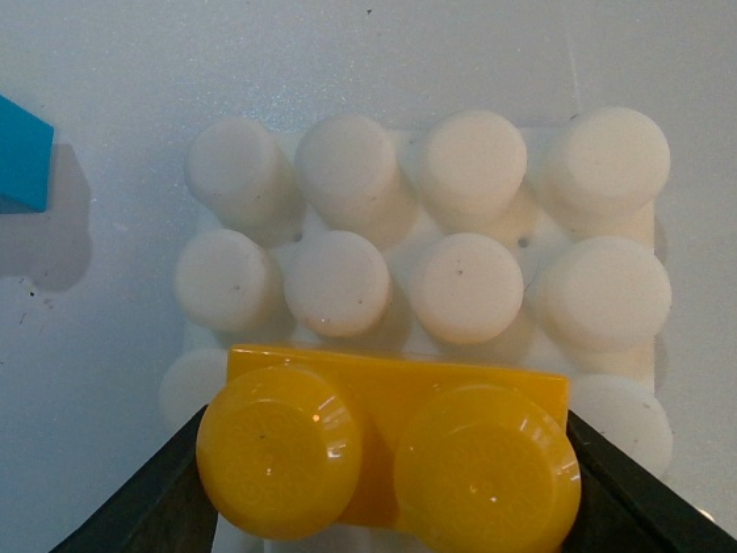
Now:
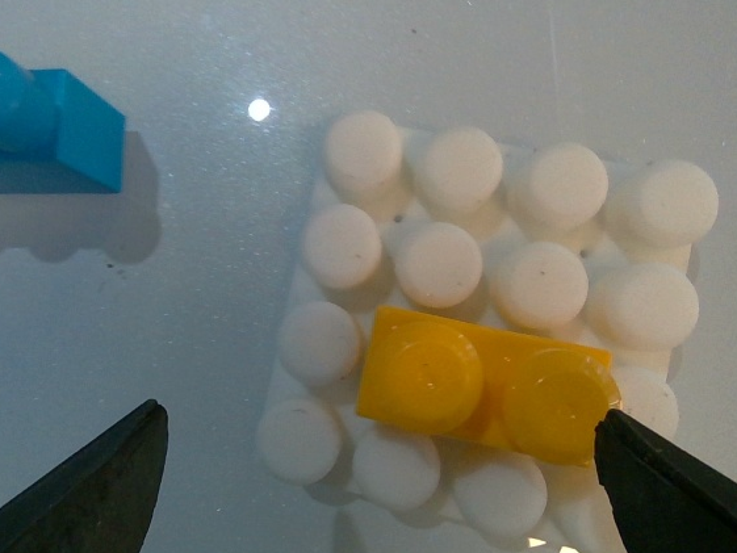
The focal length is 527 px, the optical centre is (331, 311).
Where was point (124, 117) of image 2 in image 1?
[52, 128]
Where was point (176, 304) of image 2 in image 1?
[102, 337]
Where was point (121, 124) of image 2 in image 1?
[49, 135]
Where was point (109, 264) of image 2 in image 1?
[33, 293]
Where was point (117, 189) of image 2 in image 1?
[42, 208]
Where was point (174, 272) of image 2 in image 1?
[101, 301]
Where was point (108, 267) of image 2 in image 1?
[31, 296]
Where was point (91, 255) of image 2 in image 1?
[15, 283]
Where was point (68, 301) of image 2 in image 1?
out of view
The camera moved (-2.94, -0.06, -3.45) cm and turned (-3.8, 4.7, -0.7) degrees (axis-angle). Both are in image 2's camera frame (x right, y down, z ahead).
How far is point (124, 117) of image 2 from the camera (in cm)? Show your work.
Same point in image 1: (52, 128)
Lens distortion: small
Without the rotation = (52, 128) rotated by (3.8, -4.7, 0.7) degrees = (-12, 74)
Disparity in x = -12 - 124 = -136 px
Pixels from centre = -12 - 331 = -343 px
Depth = (focal length · move right - pixels from centre · move ahead) / disparity = (527 · (-2.94) - (-343) · (-3.45)) / (-136) = (-1549.38 - 1183.35) / (-136) = -2732.73 / (-136) = 20.1 cm
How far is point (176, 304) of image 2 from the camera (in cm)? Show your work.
Same point in image 1: (102, 337)
Lens distortion: small
Without the rotation = (102, 337) rotated by (3.8, -4.7, 0.7) degrees = (49, 299)
Disparity in x = 49 - 176 = -127 px
Pixels from centre = 49 - 331 = -282 px
Depth = (focal length · move right - pixels from centre · move ahead) / disparity = (527 · (-2.94) - (-282) · (-3.45)) / (-127) = (-1549.38 - 972.9) / (-127) = -2522.28 / (-127) = 19.9 cm
